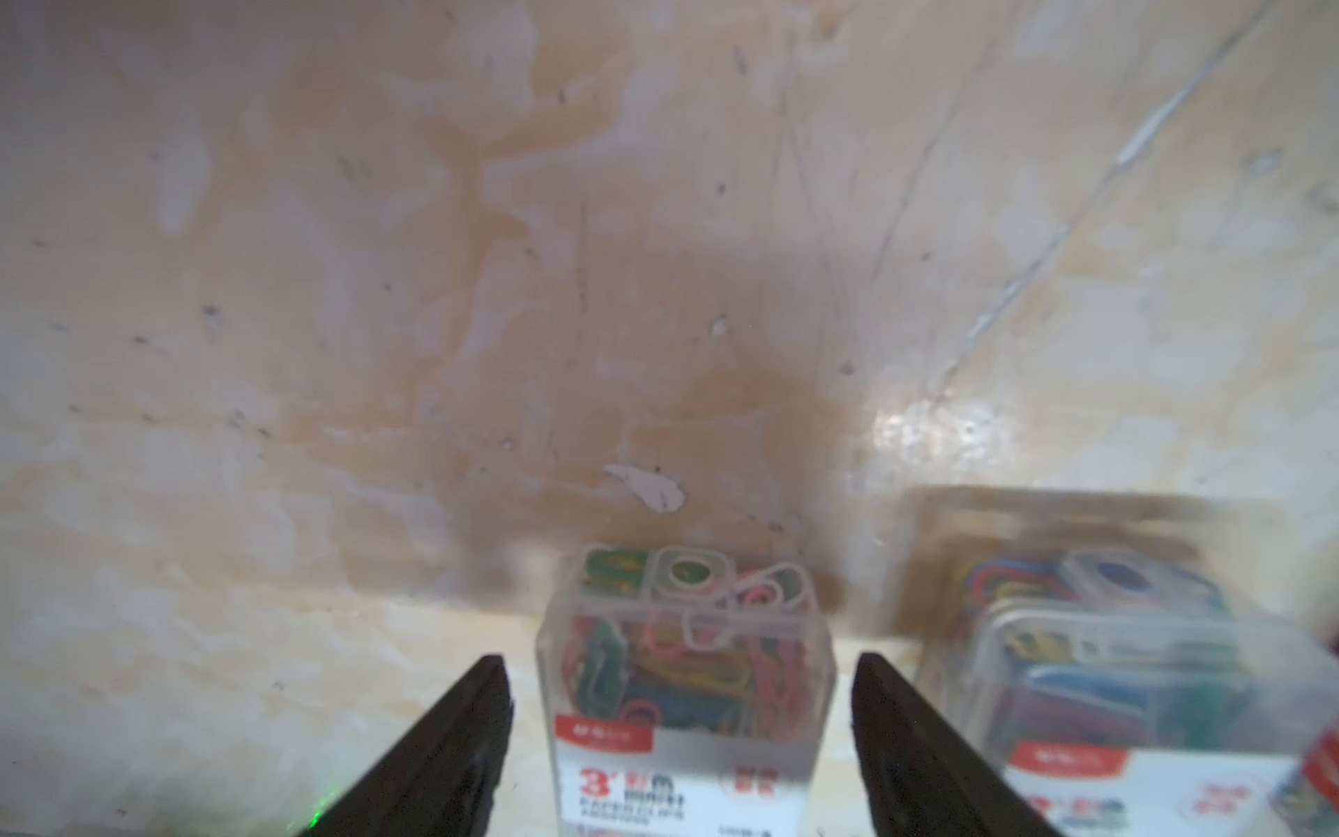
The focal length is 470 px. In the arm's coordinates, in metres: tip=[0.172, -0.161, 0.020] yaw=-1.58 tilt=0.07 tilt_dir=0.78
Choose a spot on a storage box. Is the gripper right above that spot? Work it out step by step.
Storage box: pixel (685, 643)
Spot straight below the gripper: (675, 679)
Gap right in the image ~ 0.003 m
Gap up in the image ~ 0.020 m
Image right, in the arm's axes = (cos(yaw), sin(yaw)) = (cos(-1.58), sin(-1.58)) = (-0.009, -1.000)
Image up, in the arm's axes = (-sin(yaw), cos(yaw)) = (1.000, -0.009)
Move = gap right * image right + gap up * image up = 0.003 * (-0.009, -1.000) + 0.020 * (1.000, -0.009) = (0.020, -0.003) m
Goal = tip + move = (0.172, -0.161) + (0.020, -0.003) = (0.192, -0.164) m
Distance to move = sqrt(0.020**2 + (-0.003)**2) = 0.02022 m
Lined up (within 0.02 m)? 0.02022 >= 0.02, so no
